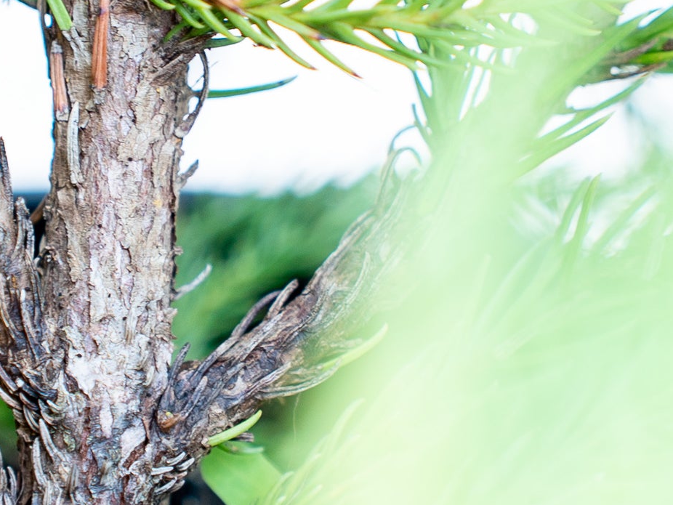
(1) From this vantage point, how far off is the bare twig located at (285, 339)? Use inches. Leave out the unit.
Solution: 6.6
